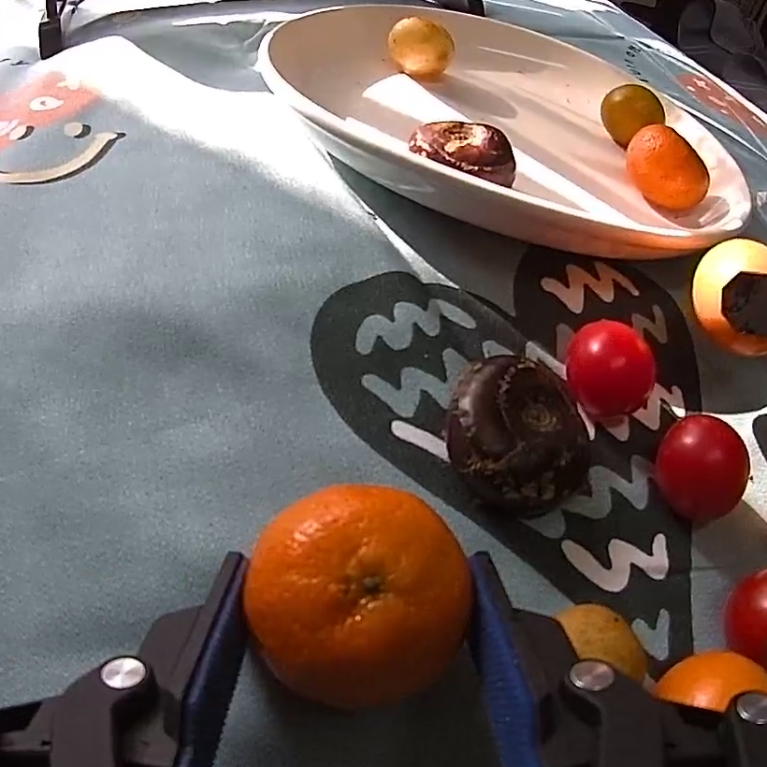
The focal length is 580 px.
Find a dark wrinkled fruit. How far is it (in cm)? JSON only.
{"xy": [513, 430], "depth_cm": 13.7}
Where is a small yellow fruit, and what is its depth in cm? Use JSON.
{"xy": [597, 633], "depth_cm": 10.7}
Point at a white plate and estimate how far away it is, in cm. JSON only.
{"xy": [529, 84], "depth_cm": 31.5}
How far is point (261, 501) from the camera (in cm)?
14.0
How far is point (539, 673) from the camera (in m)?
0.08
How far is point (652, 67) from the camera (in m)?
0.39
